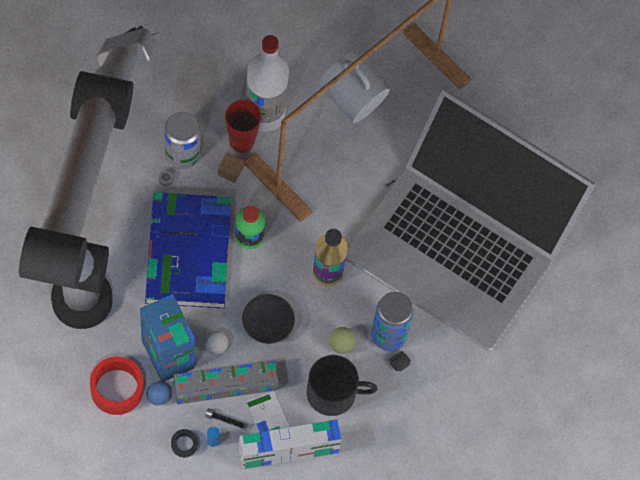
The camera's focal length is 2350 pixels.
In camera coordinates, the plug at (x=400, y=361) has a depth of 4.30 m.
Relative to the camera, the box at (x=289, y=444) sits at a depth of 4.15 m.
The image puts the ball at (x=158, y=393) at a depth of 4.22 m.
The jar at (x=392, y=321) is at a depth of 4.19 m.
The distance from the camera to the point at (x=295, y=207) is 4.41 m.
Seen from the camera, the point at (x=602, y=243) lies at a depth of 4.43 m.
